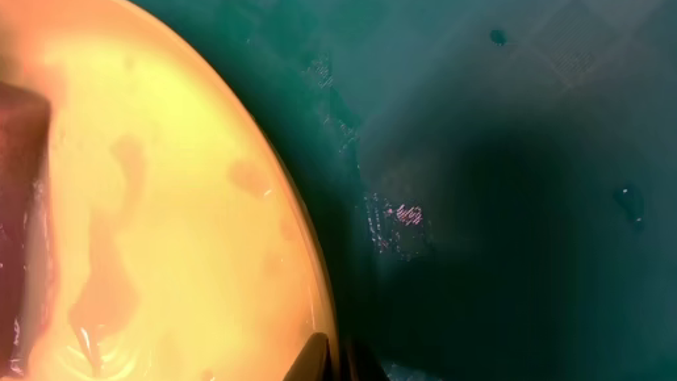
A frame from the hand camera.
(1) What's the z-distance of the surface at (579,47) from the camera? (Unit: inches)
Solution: Looks like 3.4 in.
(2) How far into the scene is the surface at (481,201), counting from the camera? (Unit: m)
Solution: The surface at (481,201) sits about 0.093 m away.
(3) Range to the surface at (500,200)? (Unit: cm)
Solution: The depth is 9.2 cm.
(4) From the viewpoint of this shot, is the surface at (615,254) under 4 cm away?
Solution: no
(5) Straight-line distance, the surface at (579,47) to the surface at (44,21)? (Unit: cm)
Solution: ~13.4 cm
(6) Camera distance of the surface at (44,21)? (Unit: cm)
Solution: Around 11.7 cm.
